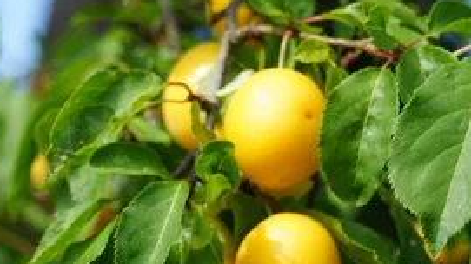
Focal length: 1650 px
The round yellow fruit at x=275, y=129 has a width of 0.028 m.
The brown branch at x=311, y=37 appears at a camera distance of 0.394 m.
